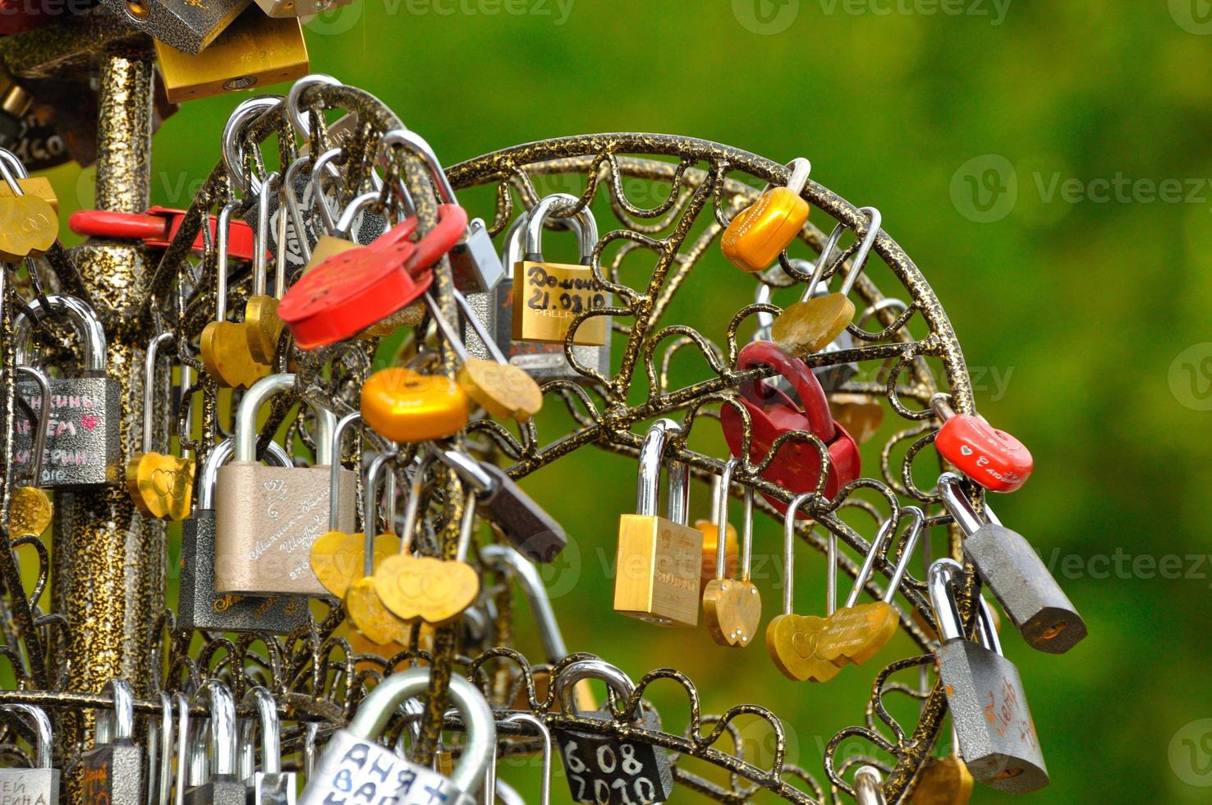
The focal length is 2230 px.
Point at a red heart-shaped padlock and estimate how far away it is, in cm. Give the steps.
Location: (367, 282)
Opposite edges: (290, 328), (465, 221)
Apparent span = √((465 − 290)² + (328 − 221)²) = 205 px
True span ≈ 6.4 cm
Distance from the camera = focal length × true span / apparent span = 2230 × 6.4 / 205 = 69.6 cm
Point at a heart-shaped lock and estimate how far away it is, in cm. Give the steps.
Location: (786, 420)
Opposite edges: (742, 348), (832, 497)
Apparent span = √((832 − 742)² + (497 − 348)²) = 174 px
True span ≈ 7.2 cm
Distance from the camera = focal length × true span / apparent span = 2230 × 7.2 / 174 = 92.3 cm
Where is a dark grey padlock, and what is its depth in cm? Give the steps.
Location: (983, 695)
Opposite edges: (934, 564), (1020, 792)
Apparent span = √((1020 − 934)² + (792 − 564)²) = 244 px
True span ≈ 8.8 cm
Distance from the camera = focal length × true span / apparent span = 2230 × 8.8 / 244 = 80.4 cm
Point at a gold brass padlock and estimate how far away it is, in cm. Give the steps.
Location: (658, 543)
Opposite edges: (658, 420), (658, 623)
Apparent span = 623 − 420 = 203 px
True span ≈ 8.3 cm
Distance from the camera = focal length × true span / apparent span = 2230 × 8.3 / 203 = 91.2 cm
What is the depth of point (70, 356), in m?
0.991
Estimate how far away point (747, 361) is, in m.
0.914
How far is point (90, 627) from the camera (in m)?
0.986
